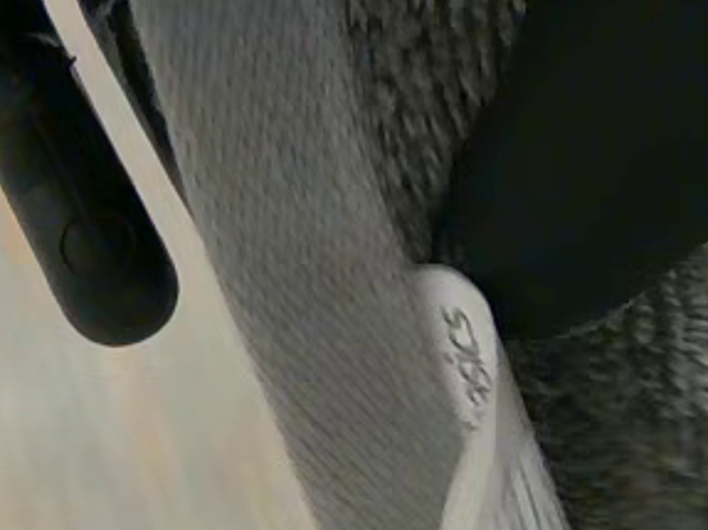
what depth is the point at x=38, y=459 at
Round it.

Roughly 57 cm.

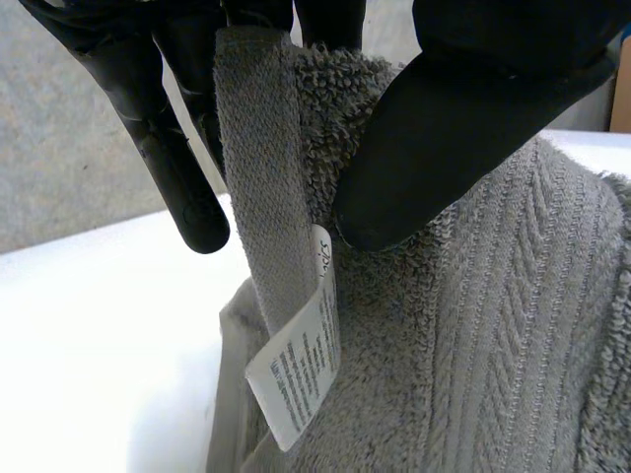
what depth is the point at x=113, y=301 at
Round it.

Roughly 43 cm.

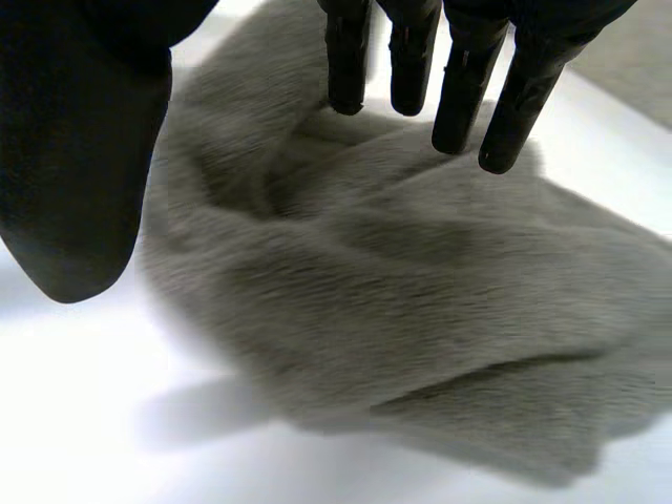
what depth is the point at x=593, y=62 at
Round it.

Roughly 74 cm.

